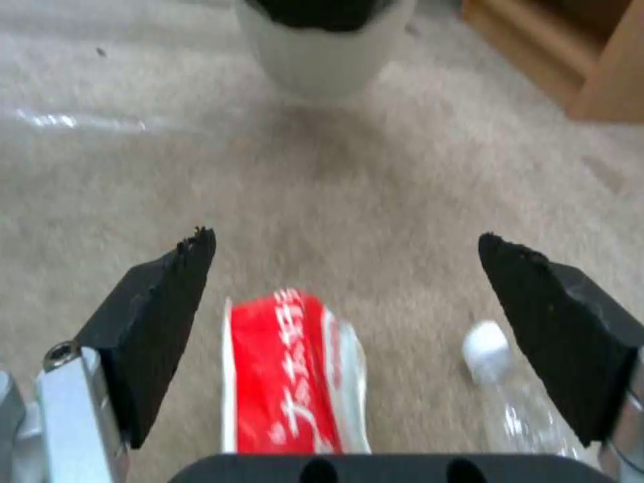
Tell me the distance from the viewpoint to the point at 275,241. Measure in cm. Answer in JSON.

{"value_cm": 31.4}

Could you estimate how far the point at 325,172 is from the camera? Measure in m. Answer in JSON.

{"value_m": 0.390}

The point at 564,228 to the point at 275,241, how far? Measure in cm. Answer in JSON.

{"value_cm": 36.4}

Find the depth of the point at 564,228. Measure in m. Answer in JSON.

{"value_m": 0.411}

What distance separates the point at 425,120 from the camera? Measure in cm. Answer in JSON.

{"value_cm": 51.0}

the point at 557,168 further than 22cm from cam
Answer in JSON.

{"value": true}

